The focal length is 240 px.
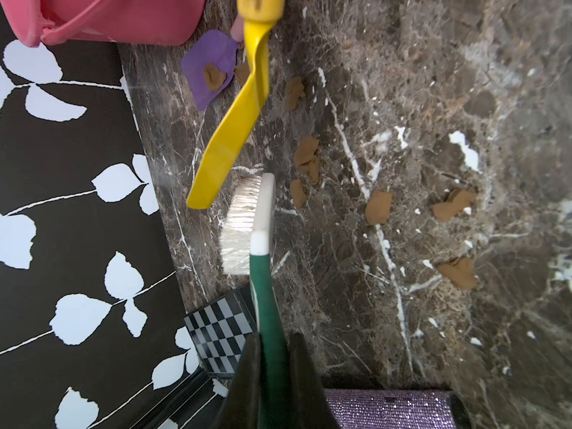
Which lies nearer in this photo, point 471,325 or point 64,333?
point 471,325

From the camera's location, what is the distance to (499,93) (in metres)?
0.165

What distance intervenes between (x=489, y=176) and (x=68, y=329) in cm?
68.1

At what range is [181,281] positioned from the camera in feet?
1.900

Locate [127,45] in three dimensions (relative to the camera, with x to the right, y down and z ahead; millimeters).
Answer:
(-313, -311, 444)

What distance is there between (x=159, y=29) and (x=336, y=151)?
259 millimetres

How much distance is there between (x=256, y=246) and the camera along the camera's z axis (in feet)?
0.391

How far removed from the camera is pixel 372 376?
295 mm

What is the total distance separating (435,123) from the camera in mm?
191

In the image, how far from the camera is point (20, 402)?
0.405m

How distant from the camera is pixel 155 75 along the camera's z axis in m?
0.411

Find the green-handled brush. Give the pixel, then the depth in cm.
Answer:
[246, 223], 13.6 cm

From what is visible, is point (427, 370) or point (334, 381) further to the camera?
point (334, 381)

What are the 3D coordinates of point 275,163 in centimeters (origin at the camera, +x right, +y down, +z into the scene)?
(-1.4, -5.9, 29.6)

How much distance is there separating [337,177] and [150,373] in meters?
0.647

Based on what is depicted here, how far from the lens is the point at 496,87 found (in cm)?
16.6

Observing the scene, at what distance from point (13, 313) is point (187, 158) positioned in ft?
1.309

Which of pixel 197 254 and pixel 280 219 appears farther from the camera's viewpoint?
pixel 197 254
